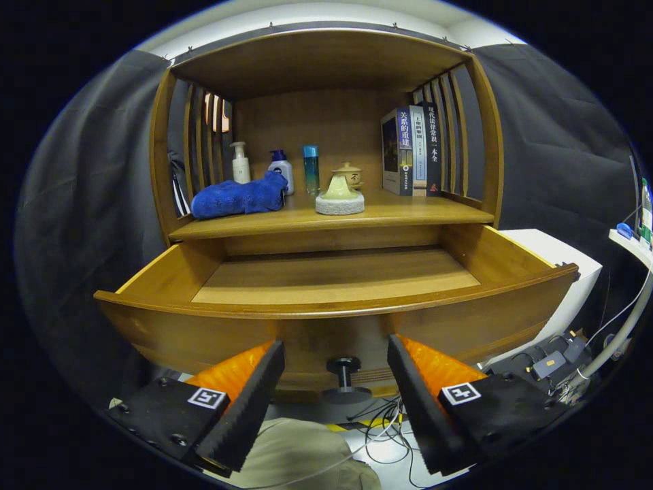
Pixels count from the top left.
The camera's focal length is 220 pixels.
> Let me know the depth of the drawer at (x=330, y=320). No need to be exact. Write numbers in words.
thirteen centimetres
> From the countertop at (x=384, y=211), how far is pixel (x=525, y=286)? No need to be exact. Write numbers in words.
twenty-four centimetres
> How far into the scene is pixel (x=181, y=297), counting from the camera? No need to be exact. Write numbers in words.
twenty-nine centimetres
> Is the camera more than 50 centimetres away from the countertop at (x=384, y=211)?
no
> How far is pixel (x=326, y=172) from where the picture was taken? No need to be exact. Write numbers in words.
sixty centimetres
